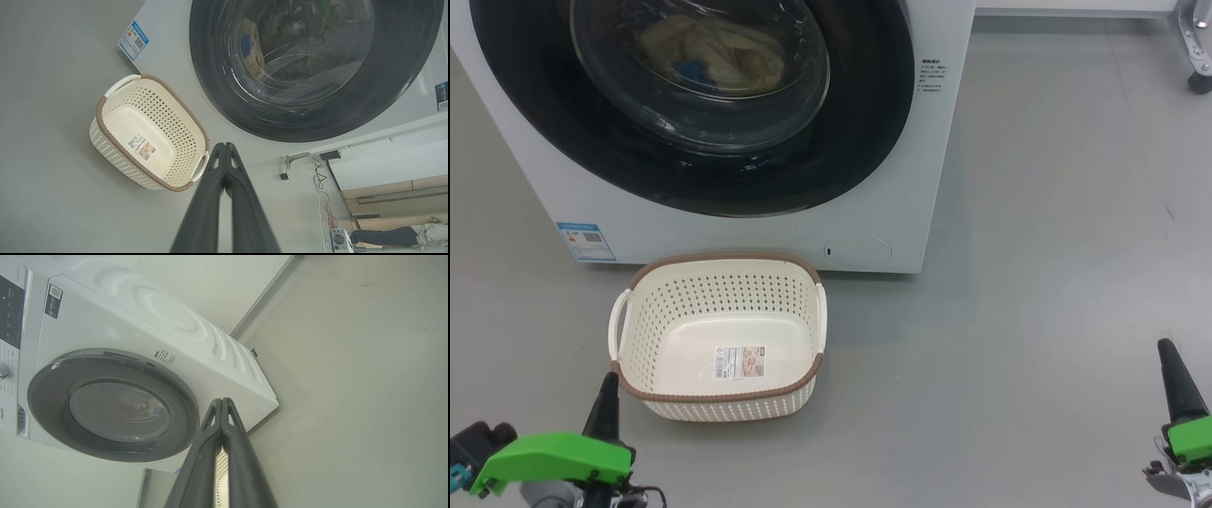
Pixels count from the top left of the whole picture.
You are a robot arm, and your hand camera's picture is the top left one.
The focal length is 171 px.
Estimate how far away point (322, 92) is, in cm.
43.2
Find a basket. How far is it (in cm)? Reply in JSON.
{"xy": [105, 137], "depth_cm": 33.7}
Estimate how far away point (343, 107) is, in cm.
39.3
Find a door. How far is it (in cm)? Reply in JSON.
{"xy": [217, 87], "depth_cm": 46.0}
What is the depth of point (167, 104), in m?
0.53
